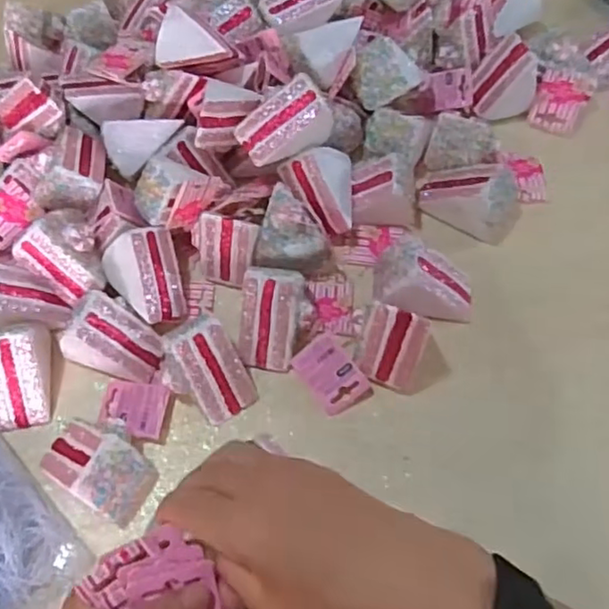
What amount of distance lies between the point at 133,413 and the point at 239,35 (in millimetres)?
437

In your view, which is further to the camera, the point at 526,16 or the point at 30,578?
the point at 526,16

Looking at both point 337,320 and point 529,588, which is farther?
point 337,320

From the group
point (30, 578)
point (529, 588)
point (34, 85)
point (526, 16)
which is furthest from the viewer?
point (526, 16)

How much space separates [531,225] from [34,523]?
0.562m

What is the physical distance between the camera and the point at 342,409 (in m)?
0.579

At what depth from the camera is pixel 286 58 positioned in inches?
26.08

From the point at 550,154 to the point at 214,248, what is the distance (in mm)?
405

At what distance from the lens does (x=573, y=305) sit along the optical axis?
64.6cm

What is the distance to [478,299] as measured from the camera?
0.683m

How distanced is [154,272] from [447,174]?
0.333 metres

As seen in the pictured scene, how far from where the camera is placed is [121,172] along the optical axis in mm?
634

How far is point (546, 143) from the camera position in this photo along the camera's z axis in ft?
2.392

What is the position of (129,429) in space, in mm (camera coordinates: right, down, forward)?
(-160, 110, 559)

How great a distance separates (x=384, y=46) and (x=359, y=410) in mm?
382

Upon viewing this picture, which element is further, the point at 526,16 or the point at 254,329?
the point at 526,16

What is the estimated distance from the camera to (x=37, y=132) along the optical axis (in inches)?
24.31

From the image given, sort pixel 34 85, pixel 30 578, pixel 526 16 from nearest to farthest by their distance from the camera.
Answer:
pixel 30 578
pixel 34 85
pixel 526 16

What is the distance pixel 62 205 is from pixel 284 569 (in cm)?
44.9

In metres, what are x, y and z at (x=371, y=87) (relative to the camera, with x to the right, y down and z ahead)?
(0.072, -0.238, 0.657)

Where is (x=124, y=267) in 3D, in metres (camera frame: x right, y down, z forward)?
(-0.174, -0.037, 0.574)

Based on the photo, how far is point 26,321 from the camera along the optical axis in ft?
1.877

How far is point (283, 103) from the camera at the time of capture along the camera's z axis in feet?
1.939
